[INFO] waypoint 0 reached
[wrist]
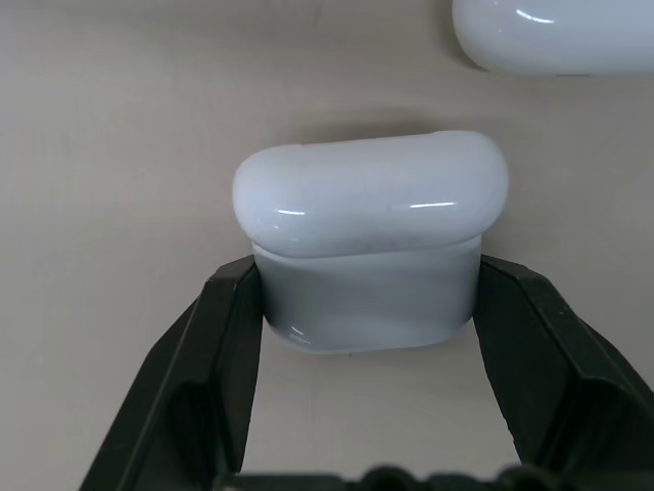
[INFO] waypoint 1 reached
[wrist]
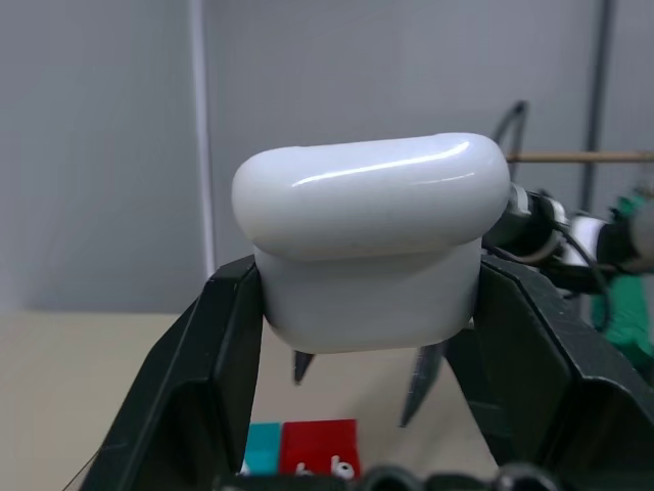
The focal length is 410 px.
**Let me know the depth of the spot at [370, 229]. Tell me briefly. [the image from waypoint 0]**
Around 75 mm.

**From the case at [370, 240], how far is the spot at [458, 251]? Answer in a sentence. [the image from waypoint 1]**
It's about 21 mm.

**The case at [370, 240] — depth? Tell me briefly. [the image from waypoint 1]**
About 74 mm from the camera.

